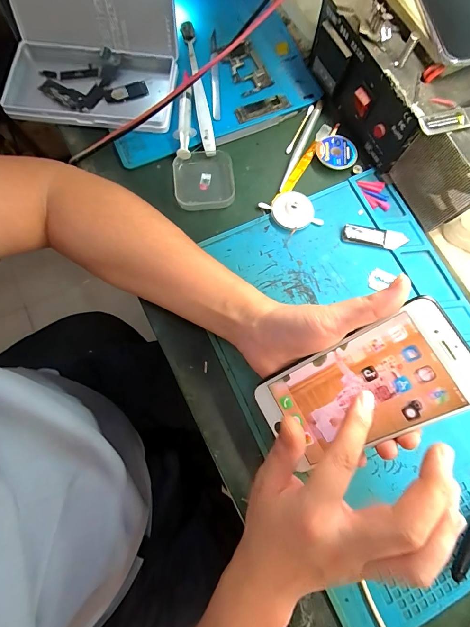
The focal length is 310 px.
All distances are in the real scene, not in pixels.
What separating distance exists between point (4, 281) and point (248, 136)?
1.113 metres

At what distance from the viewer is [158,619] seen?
1.541 ft

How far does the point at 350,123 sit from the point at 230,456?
36.5cm

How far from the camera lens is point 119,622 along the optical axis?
45.7cm

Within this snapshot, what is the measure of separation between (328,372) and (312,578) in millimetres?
132

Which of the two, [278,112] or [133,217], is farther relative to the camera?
[278,112]

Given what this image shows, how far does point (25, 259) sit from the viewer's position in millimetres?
1114

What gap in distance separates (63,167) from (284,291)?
0.228m

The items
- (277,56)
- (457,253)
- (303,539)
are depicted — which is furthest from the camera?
(277,56)

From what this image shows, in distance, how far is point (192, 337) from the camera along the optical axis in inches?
12.07

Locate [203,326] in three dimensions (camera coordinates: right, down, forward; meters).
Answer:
(-0.026, 0.010, 0.285)

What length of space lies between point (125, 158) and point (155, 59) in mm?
129

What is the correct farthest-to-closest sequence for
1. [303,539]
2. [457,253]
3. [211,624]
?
[457,253] > [211,624] > [303,539]

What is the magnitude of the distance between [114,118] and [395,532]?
1.420ft

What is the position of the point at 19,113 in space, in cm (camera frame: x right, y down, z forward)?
(-22.9, -21.7, 33.9)

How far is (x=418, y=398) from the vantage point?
20.8 cm

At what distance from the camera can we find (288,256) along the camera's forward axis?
0.320 meters

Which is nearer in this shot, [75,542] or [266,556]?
[266,556]

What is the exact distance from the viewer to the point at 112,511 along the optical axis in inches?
13.62

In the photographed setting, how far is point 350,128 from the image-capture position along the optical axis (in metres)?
0.332

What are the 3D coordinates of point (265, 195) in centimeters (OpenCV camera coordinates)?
(3.4, -13.0, 33.2)

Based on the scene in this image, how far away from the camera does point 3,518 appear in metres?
0.244

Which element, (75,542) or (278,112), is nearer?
(75,542)
